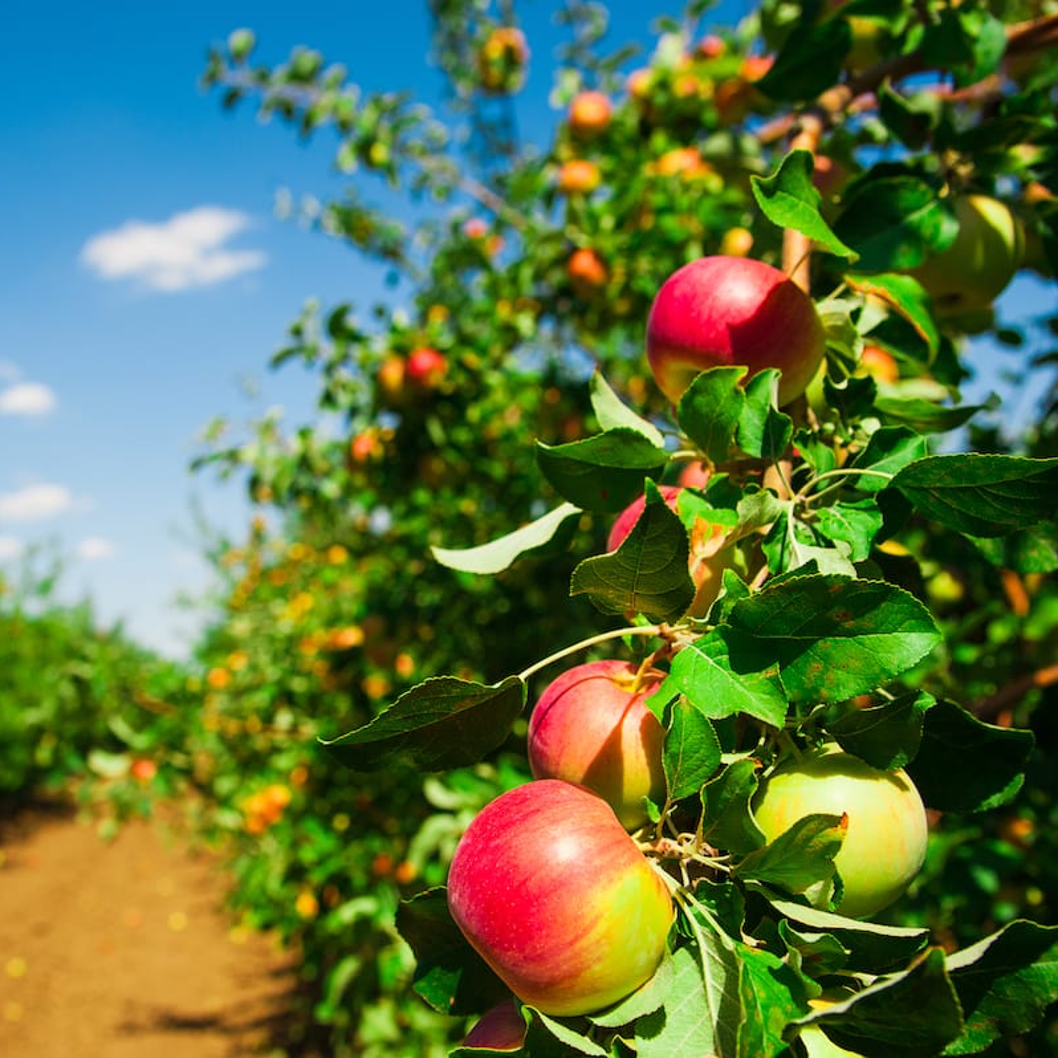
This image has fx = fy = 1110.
The physical width of the apple leaf seen at <837, 634> comes out to 39 millimetres.
To grasp the red apple seen at <560, 898>, the gripper must open about 79 millimetres.
At full length, the apple leaf seen at <837, 634> measures close to 68 millimetres.
